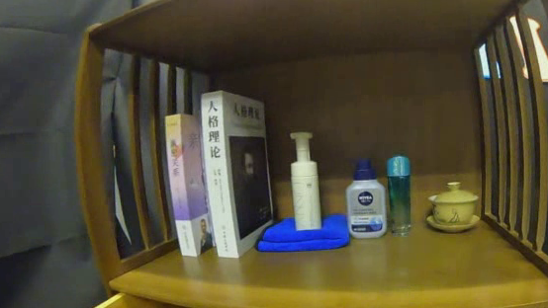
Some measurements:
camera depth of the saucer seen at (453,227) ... 44.0 centimetres
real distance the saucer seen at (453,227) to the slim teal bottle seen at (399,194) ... 10.9 centimetres
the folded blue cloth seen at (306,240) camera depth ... 45.8 centimetres
